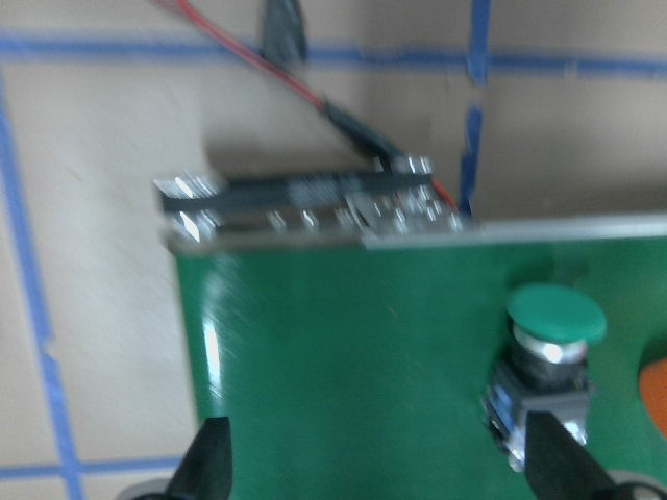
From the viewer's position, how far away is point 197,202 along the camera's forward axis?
0.633 feet

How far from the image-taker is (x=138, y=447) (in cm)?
30.4

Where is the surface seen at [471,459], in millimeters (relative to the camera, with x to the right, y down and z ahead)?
(67, 104, 241)

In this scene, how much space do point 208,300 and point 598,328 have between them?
0.167 m

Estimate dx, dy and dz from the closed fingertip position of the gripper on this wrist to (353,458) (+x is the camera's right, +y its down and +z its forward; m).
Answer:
(-0.004, 0.042, 0.071)

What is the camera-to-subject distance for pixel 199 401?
8.43 inches

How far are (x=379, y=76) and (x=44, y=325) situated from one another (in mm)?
230

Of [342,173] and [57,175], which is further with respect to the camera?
[57,175]

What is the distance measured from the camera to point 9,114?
23.5cm

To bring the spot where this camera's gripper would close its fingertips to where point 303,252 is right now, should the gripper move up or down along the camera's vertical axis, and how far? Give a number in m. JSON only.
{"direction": "up", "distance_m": 0.057}

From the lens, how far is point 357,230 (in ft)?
0.680

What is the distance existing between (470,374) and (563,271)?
0.206 ft

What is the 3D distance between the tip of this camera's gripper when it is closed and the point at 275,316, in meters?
0.066

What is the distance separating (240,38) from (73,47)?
0.079 m

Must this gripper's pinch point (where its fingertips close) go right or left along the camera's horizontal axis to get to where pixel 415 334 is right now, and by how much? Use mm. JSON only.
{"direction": "right", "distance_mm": 23}

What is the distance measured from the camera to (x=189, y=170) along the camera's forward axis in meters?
0.254

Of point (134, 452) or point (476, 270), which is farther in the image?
point (134, 452)

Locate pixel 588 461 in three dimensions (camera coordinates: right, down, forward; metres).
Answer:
(0.060, 0.050, 0.114)

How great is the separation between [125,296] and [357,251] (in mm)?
148

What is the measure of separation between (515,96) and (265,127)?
13.7cm

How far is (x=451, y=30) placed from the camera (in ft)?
0.817

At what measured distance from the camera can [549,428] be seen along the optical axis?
13.1 cm

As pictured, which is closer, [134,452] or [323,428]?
[323,428]

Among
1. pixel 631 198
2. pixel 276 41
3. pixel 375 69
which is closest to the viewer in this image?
pixel 276 41

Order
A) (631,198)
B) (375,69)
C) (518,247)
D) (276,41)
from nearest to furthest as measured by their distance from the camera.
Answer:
(518,247)
(276,41)
(375,69)
(631,198)

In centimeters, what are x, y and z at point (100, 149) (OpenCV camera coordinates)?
(-12.0, -5.2, 24.5)

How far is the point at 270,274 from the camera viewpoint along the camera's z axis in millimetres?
199
